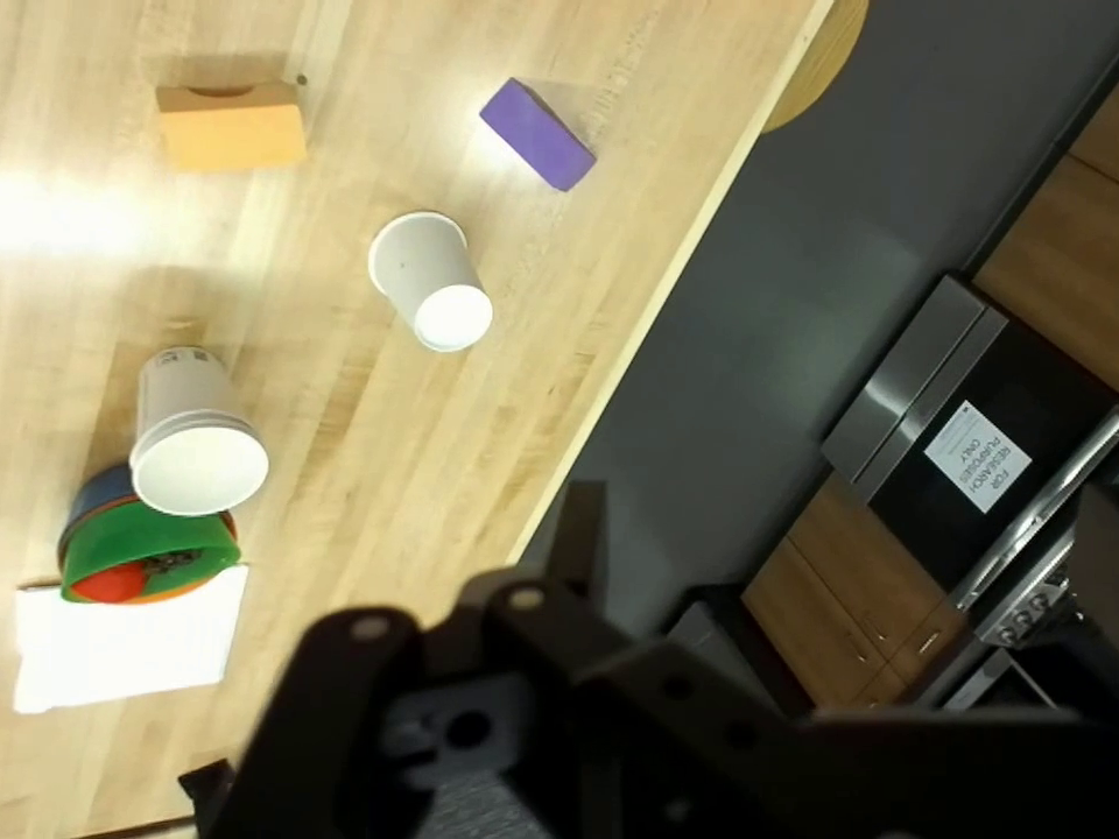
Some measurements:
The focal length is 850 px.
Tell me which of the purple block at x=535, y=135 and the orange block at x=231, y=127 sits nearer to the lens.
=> the orange block
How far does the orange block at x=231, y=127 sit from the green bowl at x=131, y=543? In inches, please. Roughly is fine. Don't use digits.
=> thirteen inches
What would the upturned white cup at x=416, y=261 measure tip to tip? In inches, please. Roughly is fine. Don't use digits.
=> five inches
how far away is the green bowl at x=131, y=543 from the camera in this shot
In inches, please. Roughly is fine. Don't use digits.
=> twenty-five inches
